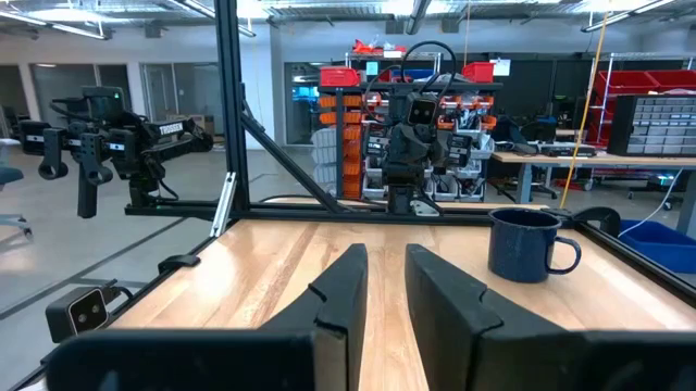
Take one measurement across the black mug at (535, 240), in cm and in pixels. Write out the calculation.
Real span ≈ 10.8 cm
Edge pixels: (535, 211), (535, 281)
Span in the image = 281 − 211 = 70 px
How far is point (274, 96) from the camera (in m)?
5.402
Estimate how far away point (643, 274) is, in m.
0.531
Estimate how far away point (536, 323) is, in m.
0.060
